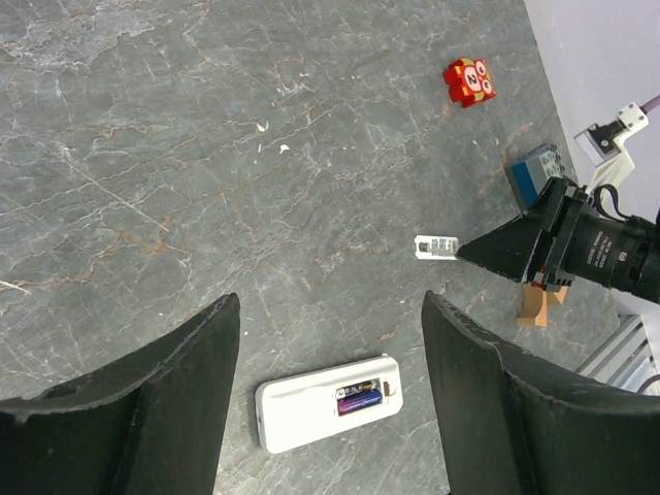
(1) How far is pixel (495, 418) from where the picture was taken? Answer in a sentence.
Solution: From the lens, pixel (495, 418) is about 0.082 m away.
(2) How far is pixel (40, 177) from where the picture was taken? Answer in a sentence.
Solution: From the lens, pixel (40, 177) is about 0.272 m away.
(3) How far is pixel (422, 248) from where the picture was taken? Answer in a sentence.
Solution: From the lens, pixel (422, 248) is about 0.451 m away.
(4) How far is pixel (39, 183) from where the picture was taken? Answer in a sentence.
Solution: From the lens, pixel (39, 183) is about 0.271 m away.
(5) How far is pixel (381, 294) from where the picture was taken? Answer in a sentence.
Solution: From the lens, pixel (381, 294) is about 0.410 m away.
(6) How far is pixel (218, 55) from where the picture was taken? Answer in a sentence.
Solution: From the lens, pixel (218, 55) is about 0.354 m away.
